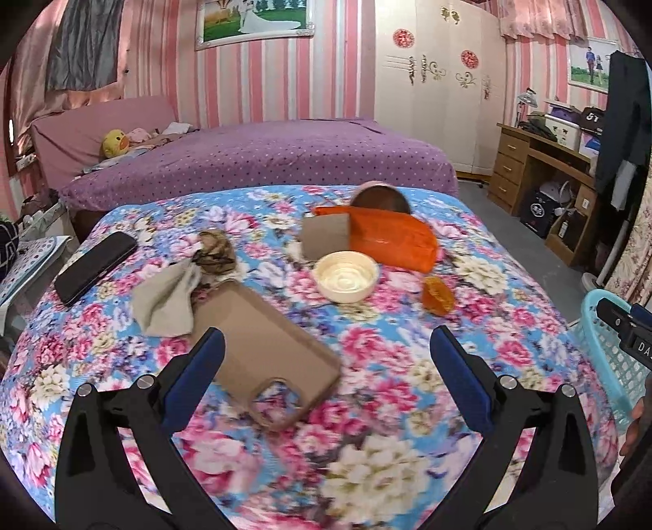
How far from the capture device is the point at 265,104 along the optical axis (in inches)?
93.13

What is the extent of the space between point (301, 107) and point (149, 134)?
1.645 metres

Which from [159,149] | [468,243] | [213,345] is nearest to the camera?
[213,345]

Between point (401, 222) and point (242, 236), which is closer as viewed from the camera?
point (401, 222)

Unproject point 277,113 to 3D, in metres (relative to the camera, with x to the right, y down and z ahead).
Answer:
(-0.535, -1.625, 2.447)

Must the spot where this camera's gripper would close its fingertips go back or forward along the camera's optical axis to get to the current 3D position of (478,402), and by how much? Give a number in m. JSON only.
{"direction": "back", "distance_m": 0.071}

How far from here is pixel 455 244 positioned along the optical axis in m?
0.303

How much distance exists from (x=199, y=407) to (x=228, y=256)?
16.4cm

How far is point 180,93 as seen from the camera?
6.866ft

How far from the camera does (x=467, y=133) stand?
6.919ft

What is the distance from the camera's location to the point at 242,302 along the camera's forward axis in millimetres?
225

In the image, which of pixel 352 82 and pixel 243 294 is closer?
pixel 243 294

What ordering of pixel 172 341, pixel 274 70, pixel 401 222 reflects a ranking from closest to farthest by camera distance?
1. pixel 172 341
2. pixel 401 222
3. pixel 274 70

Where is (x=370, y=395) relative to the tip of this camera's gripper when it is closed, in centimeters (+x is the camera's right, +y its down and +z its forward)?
(3.1, 5.9, 2.4)

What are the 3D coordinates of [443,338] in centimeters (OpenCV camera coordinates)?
(4.9, 3.2, 9.3)

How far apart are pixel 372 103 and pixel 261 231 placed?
2.251 metres

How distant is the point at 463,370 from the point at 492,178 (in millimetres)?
2476

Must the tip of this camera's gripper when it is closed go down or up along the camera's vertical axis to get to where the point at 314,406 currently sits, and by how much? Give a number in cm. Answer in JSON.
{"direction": "down", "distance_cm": 6.3}

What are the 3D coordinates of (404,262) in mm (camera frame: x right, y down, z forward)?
(87, 3, 268)

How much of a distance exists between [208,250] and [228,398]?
15.4 centimetres

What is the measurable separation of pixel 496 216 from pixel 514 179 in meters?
0.385

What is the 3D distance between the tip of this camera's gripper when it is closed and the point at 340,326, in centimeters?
7.8

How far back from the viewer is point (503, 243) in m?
1.316

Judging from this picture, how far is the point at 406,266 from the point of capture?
0.878ft

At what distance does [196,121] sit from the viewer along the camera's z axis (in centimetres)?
234.6

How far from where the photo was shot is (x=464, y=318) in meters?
0.210

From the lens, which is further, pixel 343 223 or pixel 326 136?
pixel 326 136
